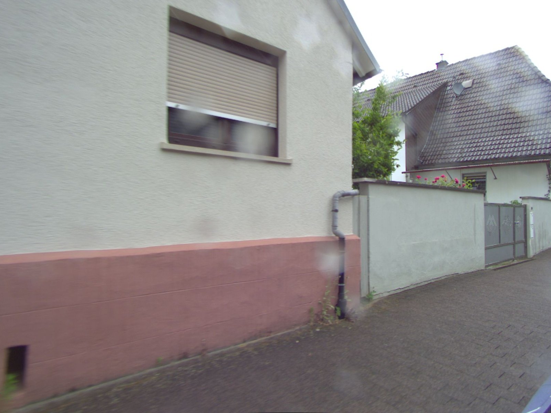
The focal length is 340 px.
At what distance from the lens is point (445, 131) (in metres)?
16.5

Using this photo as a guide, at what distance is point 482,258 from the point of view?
307 inches

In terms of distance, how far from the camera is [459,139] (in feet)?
51.1

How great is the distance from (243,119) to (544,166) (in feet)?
45.6

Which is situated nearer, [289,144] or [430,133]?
[289,144]

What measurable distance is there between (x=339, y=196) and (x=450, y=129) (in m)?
14.3

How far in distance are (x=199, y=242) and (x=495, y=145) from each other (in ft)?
48.6

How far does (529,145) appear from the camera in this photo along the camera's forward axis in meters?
13.0

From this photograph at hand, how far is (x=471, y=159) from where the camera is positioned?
14.1 m

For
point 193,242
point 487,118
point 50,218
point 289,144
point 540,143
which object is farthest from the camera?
point 487,118

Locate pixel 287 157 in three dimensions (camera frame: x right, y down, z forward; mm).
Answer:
(147, -575, 4167)

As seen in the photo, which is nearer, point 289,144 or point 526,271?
point 289,144

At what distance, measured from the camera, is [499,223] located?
28.7ft

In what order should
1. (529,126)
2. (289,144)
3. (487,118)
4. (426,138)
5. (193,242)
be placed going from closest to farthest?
(193,242)
(289,144)
(529,126)
(487,118)
(426,138)

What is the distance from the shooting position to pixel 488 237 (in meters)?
8.24

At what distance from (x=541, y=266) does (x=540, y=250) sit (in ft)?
10.4

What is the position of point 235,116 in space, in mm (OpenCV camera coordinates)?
(-460, -996, 3933)

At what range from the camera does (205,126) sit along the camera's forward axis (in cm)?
713

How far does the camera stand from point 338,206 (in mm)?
4755

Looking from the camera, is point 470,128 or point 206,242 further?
point 470,128

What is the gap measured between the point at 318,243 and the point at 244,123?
5.49 ft

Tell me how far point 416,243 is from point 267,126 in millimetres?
3485

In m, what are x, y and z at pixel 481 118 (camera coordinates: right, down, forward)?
(9.67, -3.95, 15.60)
